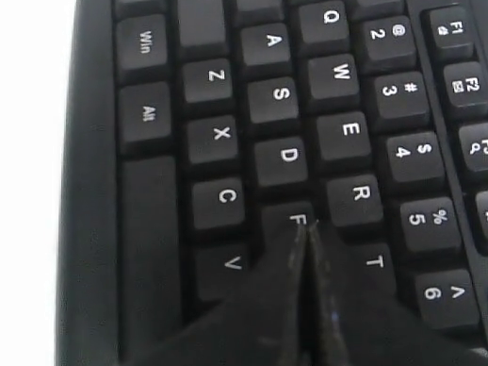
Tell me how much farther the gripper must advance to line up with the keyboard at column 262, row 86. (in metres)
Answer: 0.036 metres
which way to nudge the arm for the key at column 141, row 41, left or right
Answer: Left
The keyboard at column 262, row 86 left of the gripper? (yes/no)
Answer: Yes
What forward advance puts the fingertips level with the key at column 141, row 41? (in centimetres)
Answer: 4.9 centimetres
